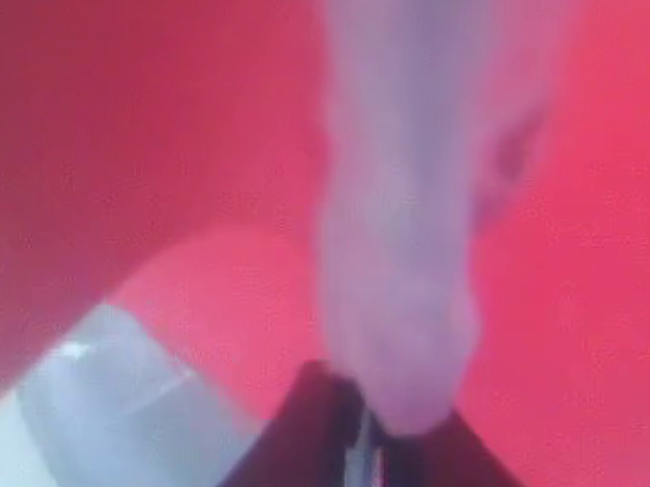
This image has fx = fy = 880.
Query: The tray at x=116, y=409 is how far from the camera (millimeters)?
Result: 304 millimeters
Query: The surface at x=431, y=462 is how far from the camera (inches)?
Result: 3.5 inches
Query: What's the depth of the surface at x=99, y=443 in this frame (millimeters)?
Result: 296 millimeters
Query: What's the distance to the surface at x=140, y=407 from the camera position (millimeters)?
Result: 303 millimeters
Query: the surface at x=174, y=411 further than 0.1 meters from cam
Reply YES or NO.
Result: YES
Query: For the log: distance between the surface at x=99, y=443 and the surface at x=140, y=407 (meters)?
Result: 0.017 meters
